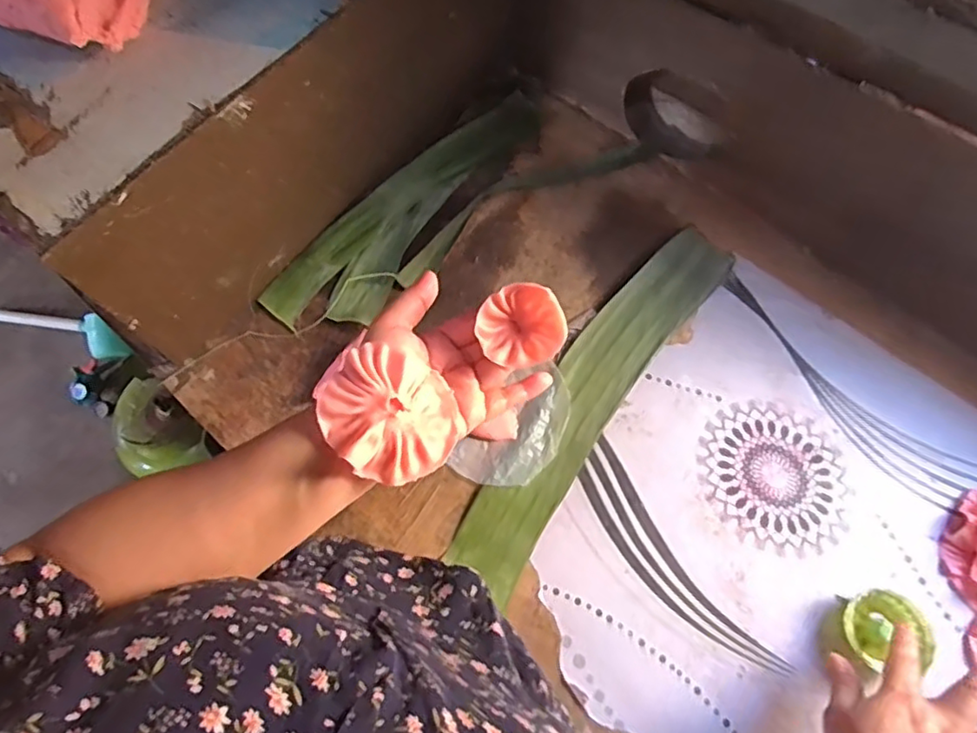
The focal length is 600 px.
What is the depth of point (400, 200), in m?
0.659
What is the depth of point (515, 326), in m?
0.359
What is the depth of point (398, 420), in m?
0.326
